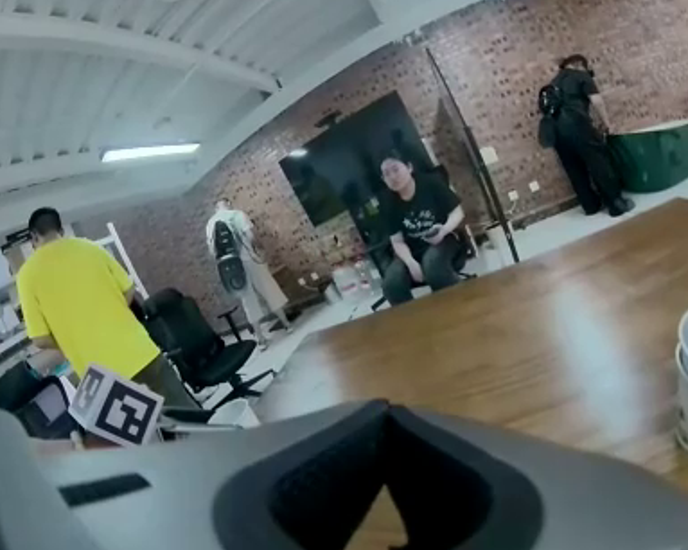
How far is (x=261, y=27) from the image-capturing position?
2.030 meters

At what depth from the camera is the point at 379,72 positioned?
8.298 feet

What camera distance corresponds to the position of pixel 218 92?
277.3 cm

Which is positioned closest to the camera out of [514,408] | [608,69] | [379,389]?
[514,408]

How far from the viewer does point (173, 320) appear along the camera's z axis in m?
2.159

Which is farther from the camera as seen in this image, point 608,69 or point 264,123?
point 264,123

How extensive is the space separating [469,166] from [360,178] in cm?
127.8

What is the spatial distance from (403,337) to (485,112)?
286.9 centimetres

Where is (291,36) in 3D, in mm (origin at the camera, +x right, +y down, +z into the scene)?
(-640, -2531, 2343)

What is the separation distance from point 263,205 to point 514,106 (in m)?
3.295

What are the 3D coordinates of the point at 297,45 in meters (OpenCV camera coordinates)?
(-0.610, -2.584, 2.533)

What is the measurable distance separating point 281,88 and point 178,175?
211.3 cm

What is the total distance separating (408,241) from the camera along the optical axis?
5.603ft

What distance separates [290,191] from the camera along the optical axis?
11.208 feet

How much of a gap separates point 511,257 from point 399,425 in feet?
8.304

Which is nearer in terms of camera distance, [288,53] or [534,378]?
[534,378]

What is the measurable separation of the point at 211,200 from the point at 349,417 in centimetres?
453.5

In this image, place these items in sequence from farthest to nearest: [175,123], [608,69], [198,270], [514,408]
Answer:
[198,270], [175,123], [608,69], [514,408]

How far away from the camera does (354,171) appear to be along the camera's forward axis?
224.0 cm

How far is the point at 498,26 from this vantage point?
1901mm

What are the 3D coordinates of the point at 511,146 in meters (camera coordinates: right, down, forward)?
(1.714, -1.343, 2.327)

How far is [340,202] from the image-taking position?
237.7cm

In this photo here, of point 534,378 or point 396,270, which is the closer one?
point 534,378
